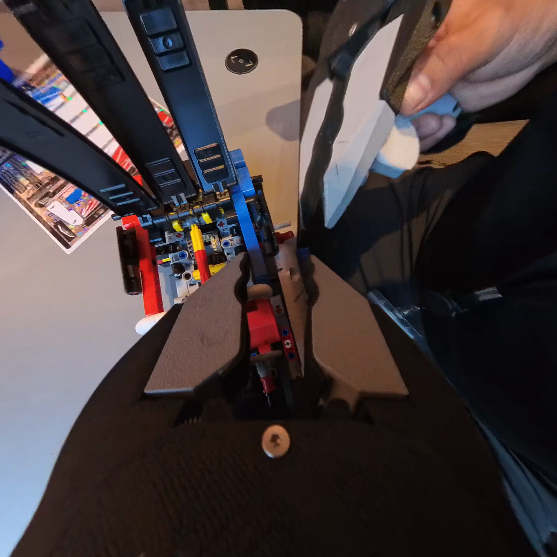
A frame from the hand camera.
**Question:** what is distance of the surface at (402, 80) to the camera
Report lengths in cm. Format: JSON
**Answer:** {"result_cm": 11.2}

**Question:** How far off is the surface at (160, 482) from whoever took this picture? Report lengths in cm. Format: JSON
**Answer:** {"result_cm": 4.4}

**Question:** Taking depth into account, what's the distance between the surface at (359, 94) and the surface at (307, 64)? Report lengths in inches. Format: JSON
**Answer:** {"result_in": 15.1}

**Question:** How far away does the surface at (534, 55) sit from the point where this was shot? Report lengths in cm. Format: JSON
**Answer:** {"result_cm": 12.9}

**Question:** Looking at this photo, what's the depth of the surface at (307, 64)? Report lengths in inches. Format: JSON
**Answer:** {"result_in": 15.7}

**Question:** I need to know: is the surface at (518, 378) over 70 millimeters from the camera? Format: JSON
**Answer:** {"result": true}

